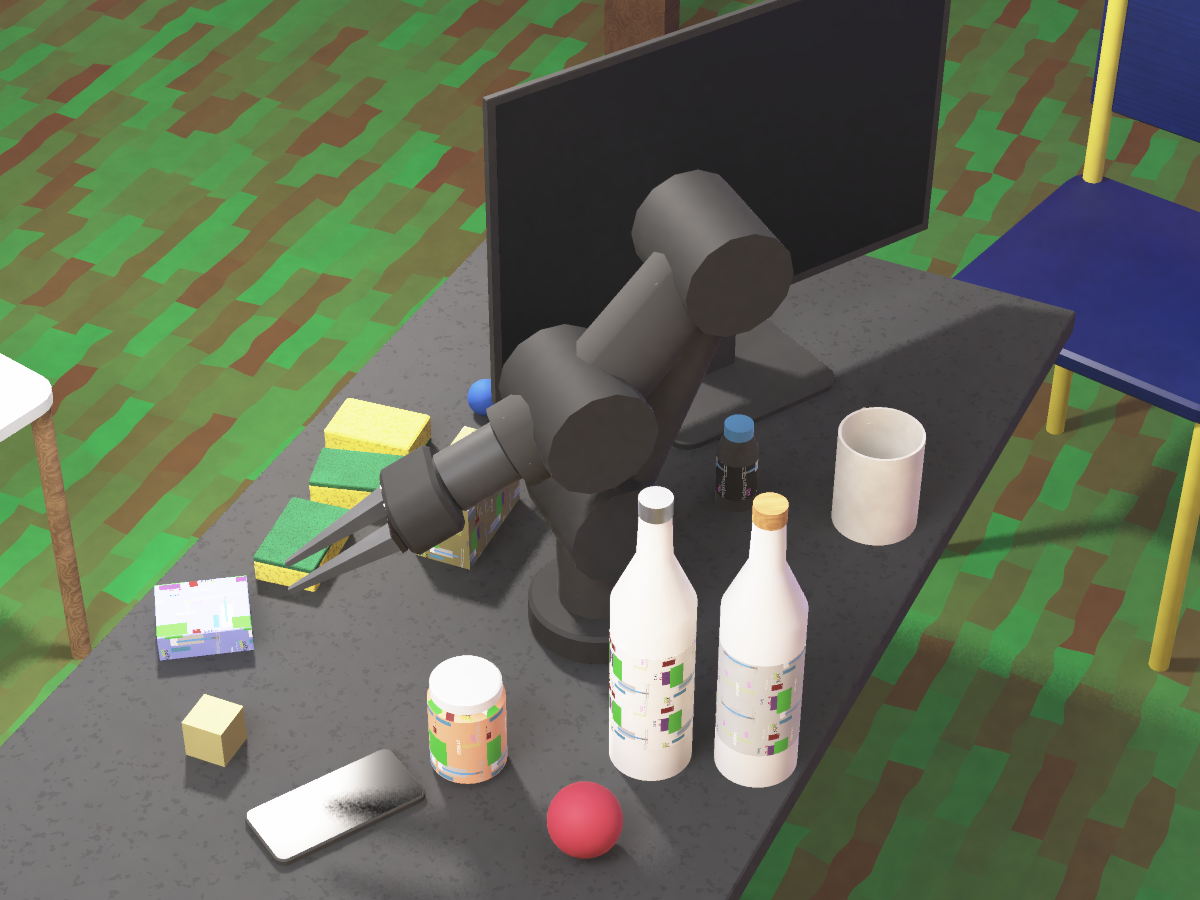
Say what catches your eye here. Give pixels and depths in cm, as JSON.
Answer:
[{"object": "block", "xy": [214, 730], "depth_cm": 222.7}, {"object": "sponge", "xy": [292, 537], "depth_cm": 245.3}]

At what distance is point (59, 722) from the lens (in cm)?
229.2

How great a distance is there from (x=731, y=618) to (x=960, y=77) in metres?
2.785

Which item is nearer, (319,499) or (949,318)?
(319,499)

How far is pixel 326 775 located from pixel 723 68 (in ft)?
2.623

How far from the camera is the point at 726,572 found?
2.460 m

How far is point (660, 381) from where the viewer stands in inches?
87.01

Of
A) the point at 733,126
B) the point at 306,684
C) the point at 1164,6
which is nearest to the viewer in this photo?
the point at 306,684

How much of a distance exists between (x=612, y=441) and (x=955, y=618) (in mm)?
1477

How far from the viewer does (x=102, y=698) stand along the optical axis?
7.601ft

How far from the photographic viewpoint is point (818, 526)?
2.516 metres

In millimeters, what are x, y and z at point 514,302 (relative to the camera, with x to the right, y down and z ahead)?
(-85, -147, 2456)

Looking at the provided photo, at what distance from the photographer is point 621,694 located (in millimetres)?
2185

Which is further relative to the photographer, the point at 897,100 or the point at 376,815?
the point at 897,100

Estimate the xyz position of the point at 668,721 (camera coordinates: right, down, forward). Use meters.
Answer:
(0.061, 0.241, 2.193)

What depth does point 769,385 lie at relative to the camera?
2686 millimetres

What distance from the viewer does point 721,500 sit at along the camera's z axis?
8.308ft

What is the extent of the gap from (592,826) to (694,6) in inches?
120.64
